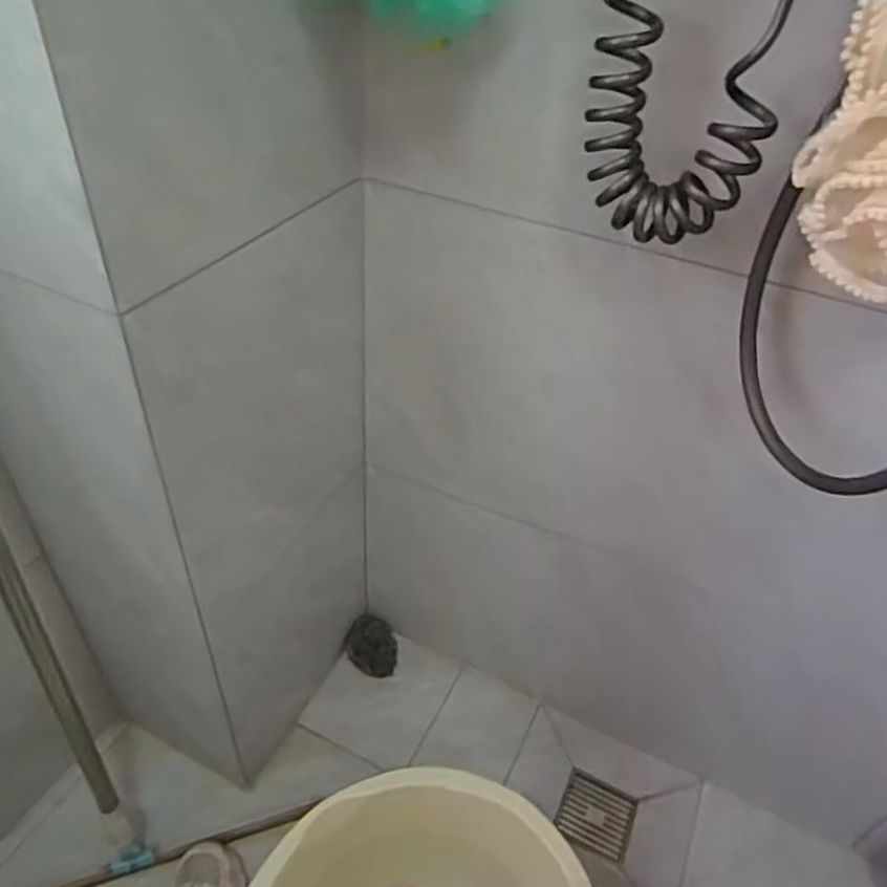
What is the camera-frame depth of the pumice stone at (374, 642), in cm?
116.8
